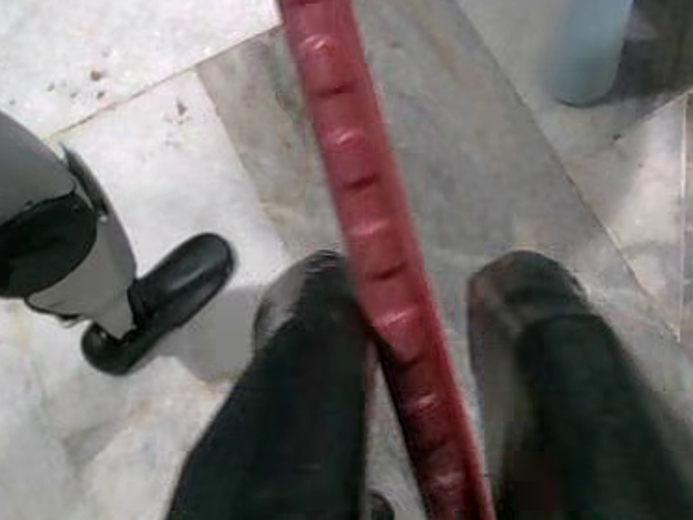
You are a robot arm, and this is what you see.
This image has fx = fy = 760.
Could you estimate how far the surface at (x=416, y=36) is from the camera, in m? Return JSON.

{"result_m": 0.882}

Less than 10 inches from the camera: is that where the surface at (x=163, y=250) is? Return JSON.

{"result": false}

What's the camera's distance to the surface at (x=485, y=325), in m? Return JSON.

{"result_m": 0.082}

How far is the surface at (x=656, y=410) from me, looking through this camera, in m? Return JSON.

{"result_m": 0.063}

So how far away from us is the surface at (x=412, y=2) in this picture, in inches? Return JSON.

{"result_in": 35.1}

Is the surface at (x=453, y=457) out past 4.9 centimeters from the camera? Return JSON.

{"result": true}

